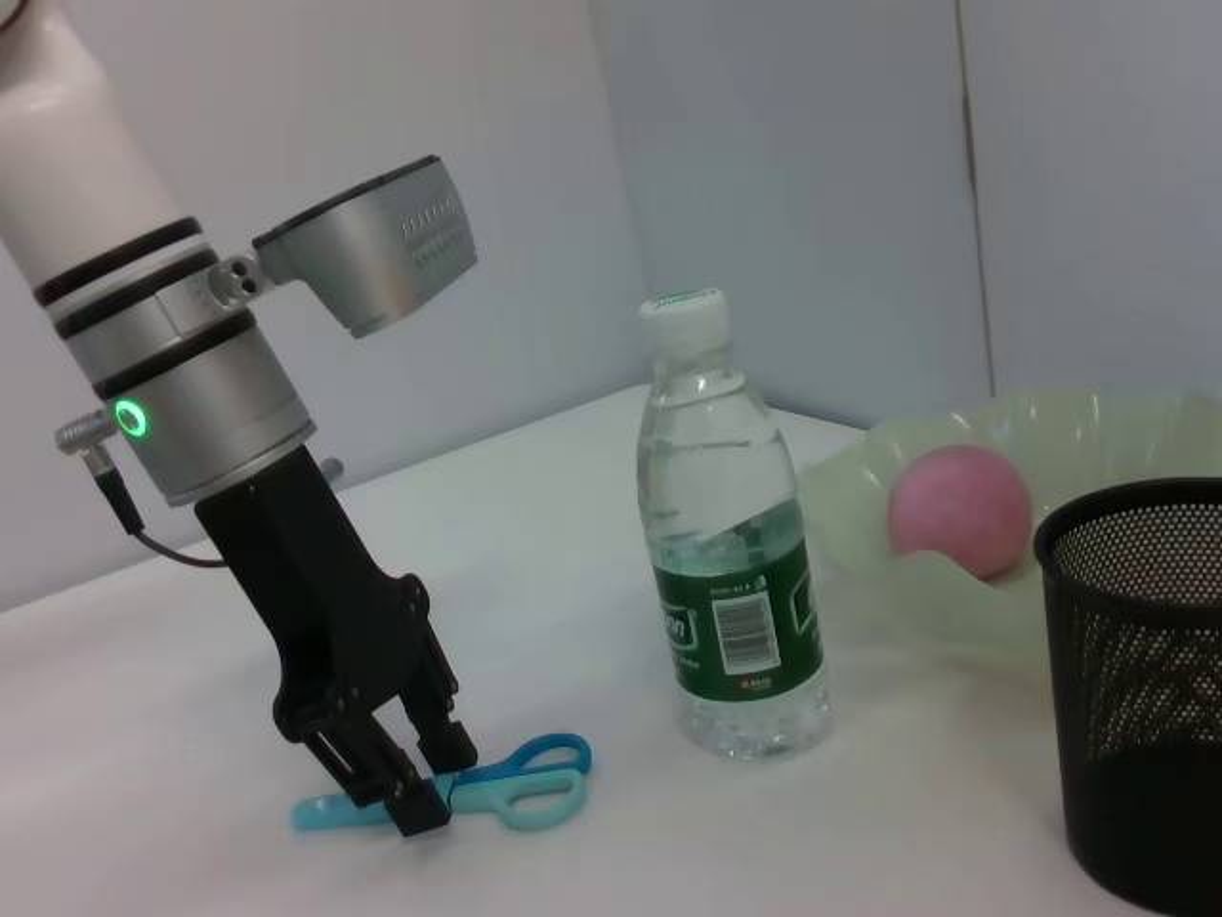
<question>Which horizontal direction does the pale fruit plate at (1075, 444) take toward the bottle at (715, 469) in this image, right or left?
A: left
B: right</question>
<answer>A</answer>
<question>Is the bottle at (715, 469) too broad to fit between fingers with a 30 millimetres opening?
A: Yes
B: No</question>
<answer>A</answer>
